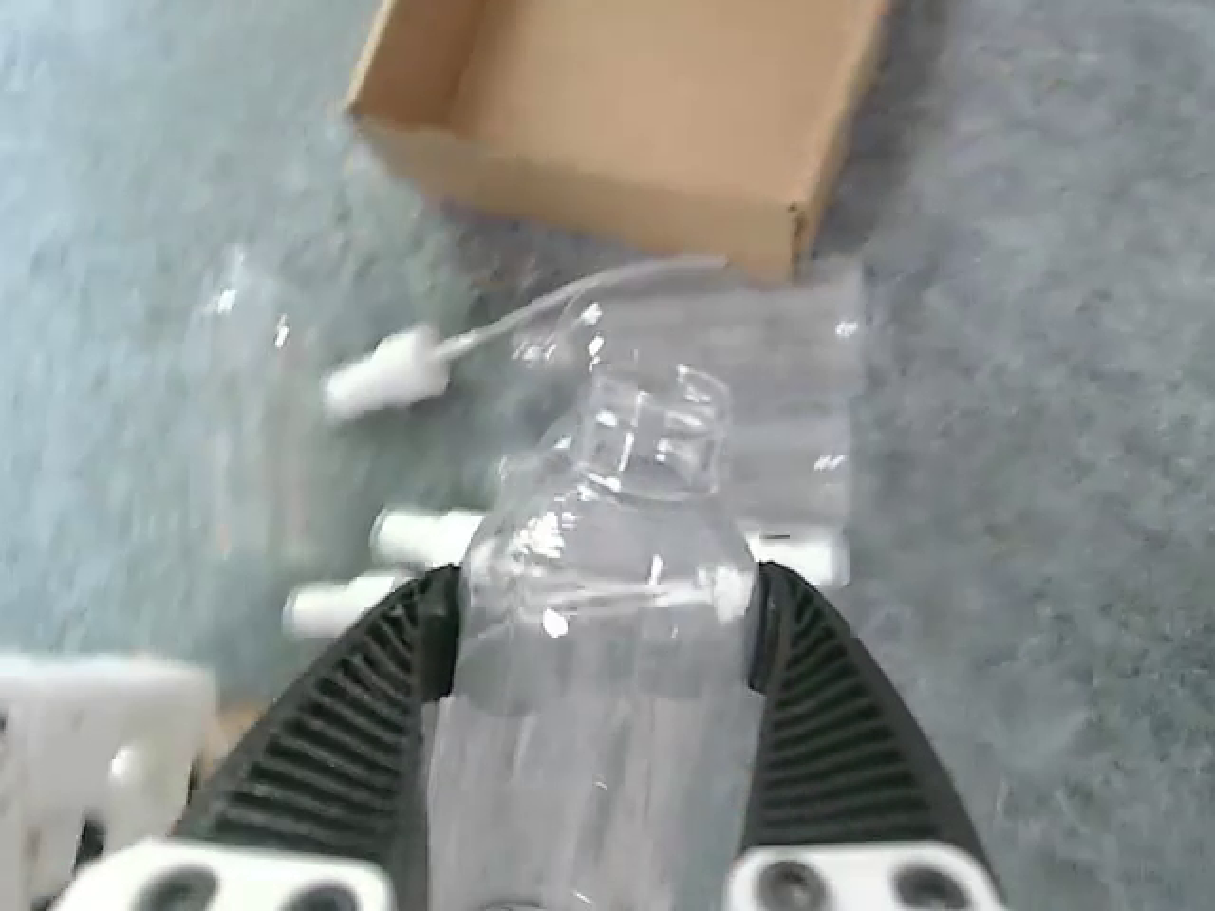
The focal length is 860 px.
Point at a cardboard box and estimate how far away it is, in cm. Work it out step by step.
Location: (655, 124)
Endpoints: (367, 138), (845, 138)
Size in pixels = 845 - 367 = 478 px
Physical size ≈ 15.7 cm
Depth = focal length · physical size / size in pixels = 860 · 15.7 / 478 = 28.2 cm
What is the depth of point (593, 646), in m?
0.129
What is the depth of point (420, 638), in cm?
11.6
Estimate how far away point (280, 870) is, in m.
0.076
